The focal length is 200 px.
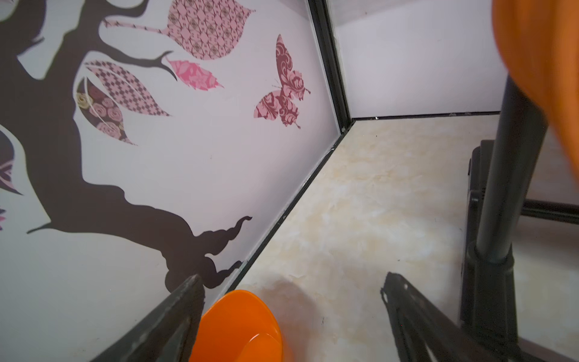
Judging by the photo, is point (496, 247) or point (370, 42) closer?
point (496, 247)

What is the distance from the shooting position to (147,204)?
0.946 ft

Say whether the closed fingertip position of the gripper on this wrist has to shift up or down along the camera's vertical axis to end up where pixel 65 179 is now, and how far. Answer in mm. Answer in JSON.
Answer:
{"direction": "up", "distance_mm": 44}

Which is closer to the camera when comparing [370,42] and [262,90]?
[262,90]

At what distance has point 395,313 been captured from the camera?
8.9 cm

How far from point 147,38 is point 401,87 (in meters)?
0.532

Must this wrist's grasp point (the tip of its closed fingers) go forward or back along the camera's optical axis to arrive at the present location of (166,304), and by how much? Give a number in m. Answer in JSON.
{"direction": "back", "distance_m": 0.021}

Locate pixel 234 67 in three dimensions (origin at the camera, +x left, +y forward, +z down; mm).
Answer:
(104, 367, -181)

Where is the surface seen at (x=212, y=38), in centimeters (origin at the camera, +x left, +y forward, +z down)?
(13.0, 33.2, -20.7)

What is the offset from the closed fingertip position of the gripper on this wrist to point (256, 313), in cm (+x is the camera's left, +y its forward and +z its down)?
(4.1, 13.7, 10.0)

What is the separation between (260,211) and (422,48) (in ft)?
1.600

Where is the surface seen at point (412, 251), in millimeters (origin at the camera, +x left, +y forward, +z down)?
(-153, 257, 92)

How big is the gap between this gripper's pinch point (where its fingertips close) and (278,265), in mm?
241

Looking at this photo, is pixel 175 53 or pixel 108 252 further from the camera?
pixel 175 53

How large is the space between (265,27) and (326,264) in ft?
1.410

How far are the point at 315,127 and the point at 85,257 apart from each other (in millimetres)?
498

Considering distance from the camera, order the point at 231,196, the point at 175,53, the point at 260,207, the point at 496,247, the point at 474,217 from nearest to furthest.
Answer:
the point at 496,247
the point at 474,217
the point at 175,53
the point at 231,196
the point at 260,207

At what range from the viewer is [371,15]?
456mm

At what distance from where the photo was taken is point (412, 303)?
77mm

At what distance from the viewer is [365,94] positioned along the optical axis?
0.578 m

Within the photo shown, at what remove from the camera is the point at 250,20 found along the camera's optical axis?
1.257ft

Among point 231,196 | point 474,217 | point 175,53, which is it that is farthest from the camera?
point 231,196

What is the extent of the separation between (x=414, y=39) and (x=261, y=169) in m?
0.425

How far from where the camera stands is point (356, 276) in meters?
0.263

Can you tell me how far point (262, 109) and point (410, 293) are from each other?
40.0 centimetres

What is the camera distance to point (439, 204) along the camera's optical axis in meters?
0.288

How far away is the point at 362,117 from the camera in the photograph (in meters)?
0.618
